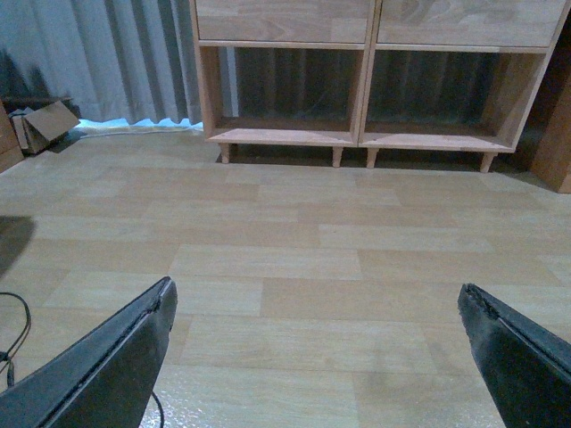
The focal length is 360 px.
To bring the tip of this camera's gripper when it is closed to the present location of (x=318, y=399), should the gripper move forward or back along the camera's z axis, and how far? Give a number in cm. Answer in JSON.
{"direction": "forward", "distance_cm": 51.5}

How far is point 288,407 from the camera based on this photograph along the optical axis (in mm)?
604

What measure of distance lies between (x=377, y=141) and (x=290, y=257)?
2.450 feet

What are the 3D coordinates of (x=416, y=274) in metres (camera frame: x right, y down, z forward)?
(0.333, 0.141, 0.903)

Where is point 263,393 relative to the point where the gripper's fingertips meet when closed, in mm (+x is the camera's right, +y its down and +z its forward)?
(-47, 287, 523)

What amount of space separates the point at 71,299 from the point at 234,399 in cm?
45.8

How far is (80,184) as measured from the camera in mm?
1293

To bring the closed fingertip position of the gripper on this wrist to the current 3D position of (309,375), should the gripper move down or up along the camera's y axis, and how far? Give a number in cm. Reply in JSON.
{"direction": "down", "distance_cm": 26.9}

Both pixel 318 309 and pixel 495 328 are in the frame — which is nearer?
pixel 495 328

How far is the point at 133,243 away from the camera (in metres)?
0.984

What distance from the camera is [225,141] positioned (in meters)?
1.442

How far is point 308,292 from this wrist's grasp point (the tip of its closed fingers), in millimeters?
754

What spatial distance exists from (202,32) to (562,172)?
1390 millimetres

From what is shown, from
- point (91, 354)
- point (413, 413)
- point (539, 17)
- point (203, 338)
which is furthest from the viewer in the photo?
point (539, 17)

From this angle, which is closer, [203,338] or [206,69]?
[203,338]

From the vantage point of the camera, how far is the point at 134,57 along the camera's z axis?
1662 mm

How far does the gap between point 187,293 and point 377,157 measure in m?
1.052

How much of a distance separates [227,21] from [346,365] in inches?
43.81

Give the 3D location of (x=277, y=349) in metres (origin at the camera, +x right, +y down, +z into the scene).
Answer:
(-0.016, 0.260, 0.703)

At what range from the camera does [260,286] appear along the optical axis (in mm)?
853

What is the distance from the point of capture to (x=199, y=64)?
1.288m

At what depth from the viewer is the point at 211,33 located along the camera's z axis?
1206mm

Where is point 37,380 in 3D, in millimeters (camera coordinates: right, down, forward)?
(-46, 30, 65)

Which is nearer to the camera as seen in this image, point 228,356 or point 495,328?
point 495,328

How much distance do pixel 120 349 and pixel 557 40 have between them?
161.1 centimetres

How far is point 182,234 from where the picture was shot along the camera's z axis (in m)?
1.032

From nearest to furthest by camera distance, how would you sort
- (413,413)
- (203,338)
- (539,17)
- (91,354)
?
(91,354) < (413,413) < (203,338) < (539,17)
